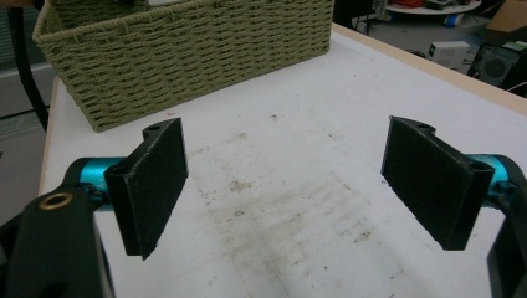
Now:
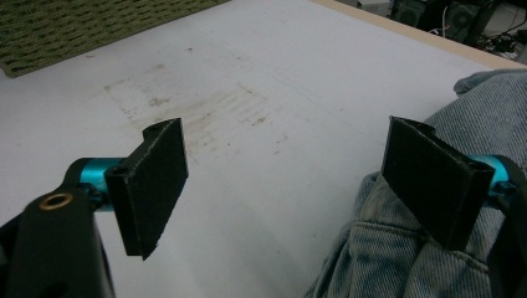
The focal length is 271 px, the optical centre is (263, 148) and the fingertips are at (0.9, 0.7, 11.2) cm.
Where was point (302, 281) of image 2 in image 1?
out of view
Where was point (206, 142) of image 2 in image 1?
[298, 259]
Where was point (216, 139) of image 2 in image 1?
[310, 257]
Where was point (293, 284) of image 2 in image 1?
out of view
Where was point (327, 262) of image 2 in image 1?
out of view
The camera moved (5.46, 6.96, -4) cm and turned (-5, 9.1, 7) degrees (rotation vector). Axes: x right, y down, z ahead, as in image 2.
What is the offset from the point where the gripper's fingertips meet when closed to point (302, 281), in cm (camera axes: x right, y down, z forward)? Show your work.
In image 1: out of view, so can't triangulate
Depth by eye ≈ 16.9 cm
Right of the camera = (x - centre x) × depth / focal length = (302 - 263) × 16.9 / 271 = 2.4 cm
Down from the camera = (y - centre y) × depth / focal length = (281 - 148) × 16.9 / 271 = 8.3 cm
From the fingertips = (right, down, depth) - fingertips = (2.4, 8.3, 16.9) - (0.9, 0.7, 11.2) = (1.5, 7.6, 5.7) cm
Would the fingertips close on that exact spot? no
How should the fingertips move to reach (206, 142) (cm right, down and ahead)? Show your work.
In image 1: (298, 259)
Lens distortion: small
Corrected for the turn = (298, 259) rotated by (5, -9.1, -7) degrees = (266, 229)
Parallax in y = 229 - 142 = 87 px
Pixels from centre = 229 - 148 = 81 px
Depth = (focal length × move down - pixels from centre × move ahead) / parallax = (271 × 6.96 - 81 × (-4)) / 87 = (1886.16 - (-324)) / 87 = 2210.16 / 87 = 25.4 cm
Right of the camera = (x - centre x) × depth / focal length = (206 - 263) × 25.4 / 271 = -5.3 cm
Down from the camera = (y - centre y) × depth / focal length = (142 - 148) × 25.4 / 271 = -0.6 cm
From the fingertips = (right, down, depth) - fingertips = (-5.3, -0.6, 25.4) - (0.9, 0.7, 11.2) = (-6.2, -1.3, 14.2) cm
Would the fingertips close on that exact spot? no
